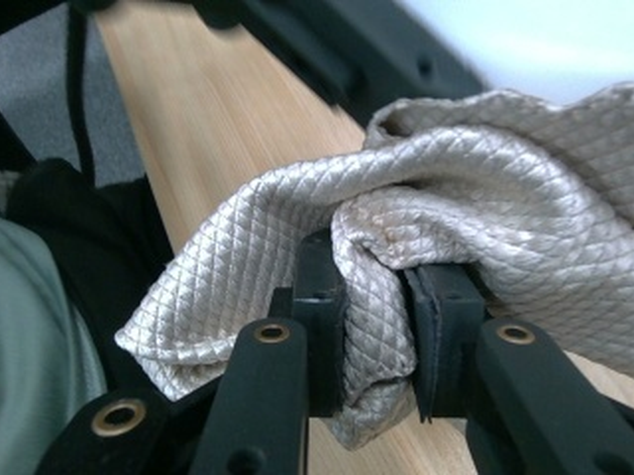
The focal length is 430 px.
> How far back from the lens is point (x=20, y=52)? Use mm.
1376 mm.
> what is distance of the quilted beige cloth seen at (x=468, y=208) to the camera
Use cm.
7.9 cm.
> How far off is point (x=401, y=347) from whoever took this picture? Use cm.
7.6 cm.
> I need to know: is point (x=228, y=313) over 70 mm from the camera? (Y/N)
Y.
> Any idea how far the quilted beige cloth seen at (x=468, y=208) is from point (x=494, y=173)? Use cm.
0.9 cm.
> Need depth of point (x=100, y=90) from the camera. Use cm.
122.0 cm.
